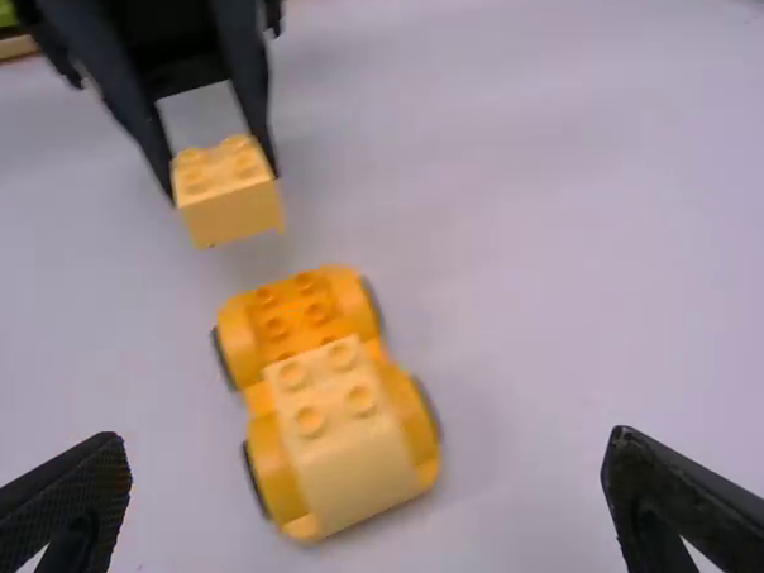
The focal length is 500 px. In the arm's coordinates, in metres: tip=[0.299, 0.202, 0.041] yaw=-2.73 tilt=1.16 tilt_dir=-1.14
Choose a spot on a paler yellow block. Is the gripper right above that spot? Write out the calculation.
Paler yellow block: at (225, 190)
Where the gripper would land: (379, 552)
Offset right in the image ≈ -0.044 m
Offset up in the image ≈ 0.088 m
Image right, in the arm's axes = (cos(yaw), sin(yaw)) = (cos(-2.73), sin(-2.73)) = (-0.916, -0.400)
Image up, in the arm's axes = (-sin(yaw), cos(yaw)) = (0.400, -0.916)
Move = offset right · image right + offset up · image up = -0.044 · (-0.916, -0.400) + 0.088 · (0.400, -0.916) = (0.076, -0.063) m
New position = tip + move = (0.299, 0.202) + (0.076, -0.063) = (0.375, 0.139) m
Distance to move = √(0.076² + (-0.063)²) = 0.099 m
Lined up (within 0.02 m)? 0.099 ≥ 0.02, so no
